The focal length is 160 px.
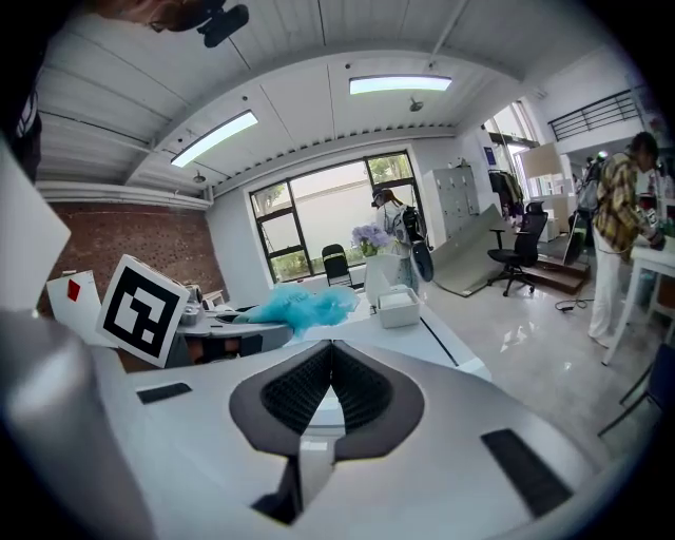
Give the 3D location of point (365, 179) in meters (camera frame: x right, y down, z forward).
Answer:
(0.660, -1.736, 3.075)

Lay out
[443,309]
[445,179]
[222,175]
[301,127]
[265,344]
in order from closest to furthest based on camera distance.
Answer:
[265,344], [443,309], [301,127], [445,179], [222,175]

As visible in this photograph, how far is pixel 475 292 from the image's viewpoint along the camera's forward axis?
5.498ft

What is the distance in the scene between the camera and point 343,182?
3123 millimetres

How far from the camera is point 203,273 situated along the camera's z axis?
9.003ft

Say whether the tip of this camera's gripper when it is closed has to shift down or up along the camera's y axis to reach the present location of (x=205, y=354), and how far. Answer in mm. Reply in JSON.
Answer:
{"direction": "down", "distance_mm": 36}

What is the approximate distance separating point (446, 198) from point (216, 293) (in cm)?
436.4

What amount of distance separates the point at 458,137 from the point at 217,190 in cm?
543.9

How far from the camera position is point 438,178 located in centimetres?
228.8

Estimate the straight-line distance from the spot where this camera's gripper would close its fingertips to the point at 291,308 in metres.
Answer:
0.107

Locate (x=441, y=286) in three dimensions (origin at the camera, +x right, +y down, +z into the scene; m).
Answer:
(1.588, 0.343, 2.086)

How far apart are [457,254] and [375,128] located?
8.744 feet

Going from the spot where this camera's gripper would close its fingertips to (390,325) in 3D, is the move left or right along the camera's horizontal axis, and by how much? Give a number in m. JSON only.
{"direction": "right", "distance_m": 0.181}

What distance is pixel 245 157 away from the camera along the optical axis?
232.8 cm

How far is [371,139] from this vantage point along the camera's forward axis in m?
2.530

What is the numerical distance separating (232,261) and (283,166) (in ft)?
7.504

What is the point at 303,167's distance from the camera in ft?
9.255

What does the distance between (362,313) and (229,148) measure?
9.637 feet

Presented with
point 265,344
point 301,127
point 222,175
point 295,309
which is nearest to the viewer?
point 265,344

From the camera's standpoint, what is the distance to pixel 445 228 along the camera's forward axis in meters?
2.430

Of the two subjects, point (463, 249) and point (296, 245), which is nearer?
point (463, 249)

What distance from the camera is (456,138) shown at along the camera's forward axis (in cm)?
246.6

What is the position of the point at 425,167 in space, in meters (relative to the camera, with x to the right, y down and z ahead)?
(1.855, -1.941, 2.684)

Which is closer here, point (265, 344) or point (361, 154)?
point (265, 344)

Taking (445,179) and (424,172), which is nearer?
(445,179)

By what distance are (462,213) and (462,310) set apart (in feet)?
6.188

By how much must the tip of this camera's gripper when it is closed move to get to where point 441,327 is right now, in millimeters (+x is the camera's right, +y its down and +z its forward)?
(304, 125, 269)
